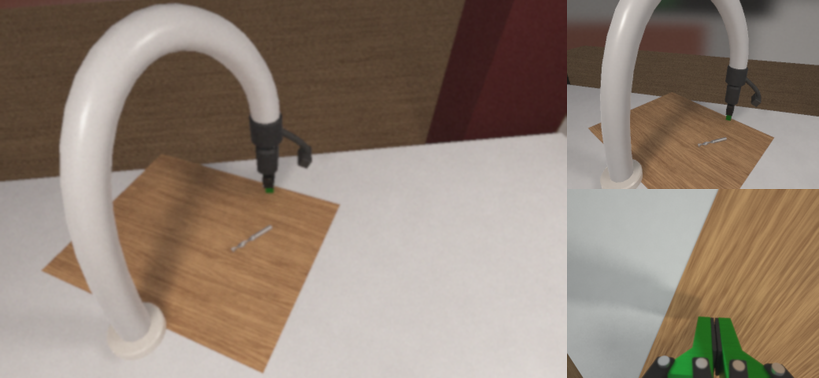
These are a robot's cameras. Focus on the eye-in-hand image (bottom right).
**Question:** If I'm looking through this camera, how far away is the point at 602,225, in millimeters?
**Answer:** 89 millimeters

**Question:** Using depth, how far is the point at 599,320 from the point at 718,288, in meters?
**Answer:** 0.090 meters

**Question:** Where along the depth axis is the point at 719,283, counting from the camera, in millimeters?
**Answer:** 101 millimeters

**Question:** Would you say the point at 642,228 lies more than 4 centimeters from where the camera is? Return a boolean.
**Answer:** true

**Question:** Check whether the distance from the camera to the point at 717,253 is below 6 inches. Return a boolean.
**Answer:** true

